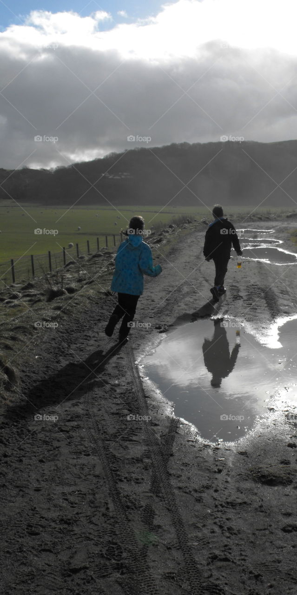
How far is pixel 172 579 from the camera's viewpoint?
121 inches

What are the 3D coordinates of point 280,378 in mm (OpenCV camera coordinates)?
(1715, 1044, 6633)

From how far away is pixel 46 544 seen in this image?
133 inches

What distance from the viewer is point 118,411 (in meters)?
5.54

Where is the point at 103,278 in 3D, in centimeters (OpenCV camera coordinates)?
(-130, -55, 1473)

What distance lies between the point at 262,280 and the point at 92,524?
426 inches

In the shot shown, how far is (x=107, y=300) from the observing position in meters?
11.5

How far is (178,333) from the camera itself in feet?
29.4

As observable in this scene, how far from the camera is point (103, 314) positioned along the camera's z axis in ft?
33.4

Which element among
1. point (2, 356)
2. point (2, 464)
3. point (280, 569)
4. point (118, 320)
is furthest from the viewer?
point (118, 320)

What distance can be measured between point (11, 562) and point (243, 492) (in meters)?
1.77

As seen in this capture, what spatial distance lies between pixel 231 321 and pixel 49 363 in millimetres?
3856

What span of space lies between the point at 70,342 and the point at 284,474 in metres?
4.72

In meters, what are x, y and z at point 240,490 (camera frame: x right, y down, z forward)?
(0.71, 1.50, 3.99)

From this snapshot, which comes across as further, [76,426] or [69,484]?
[76,426]

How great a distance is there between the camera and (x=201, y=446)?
4.80 metres

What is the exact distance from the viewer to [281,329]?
352 inches

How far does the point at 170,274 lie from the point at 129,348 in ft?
24.8

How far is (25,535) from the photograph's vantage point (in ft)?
11.4

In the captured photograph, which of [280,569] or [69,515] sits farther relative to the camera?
[69,515]

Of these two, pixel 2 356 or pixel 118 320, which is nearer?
pixel 2 356

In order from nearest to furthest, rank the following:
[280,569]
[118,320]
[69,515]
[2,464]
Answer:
[280,569], [69,515], [2,464], [118,320]

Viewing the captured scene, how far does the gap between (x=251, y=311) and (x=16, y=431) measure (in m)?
6.29
